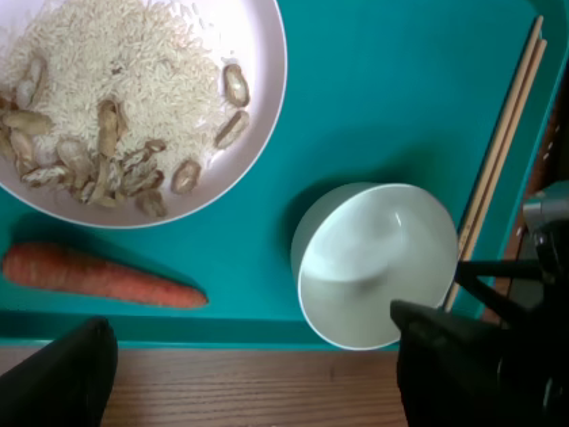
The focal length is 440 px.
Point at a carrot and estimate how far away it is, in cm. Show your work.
Pixel: (42, 265)
Edges: (3, 259), (195, 289)
Apparent size = sqrt((195 - 3)**2 + (289 - 259)**2) = 194 px
True size ~ 11.6 cm
Distance = focal length * true size / apparent size = 440 * 11.6 / 194 = 26.3 cm
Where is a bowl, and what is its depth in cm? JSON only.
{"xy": [375, 241], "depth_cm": 33.5}
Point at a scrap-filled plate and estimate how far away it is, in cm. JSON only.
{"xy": [136, 14], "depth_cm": 24.5}
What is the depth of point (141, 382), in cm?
31.7
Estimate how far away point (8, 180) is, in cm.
23.9
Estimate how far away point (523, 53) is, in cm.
33.4
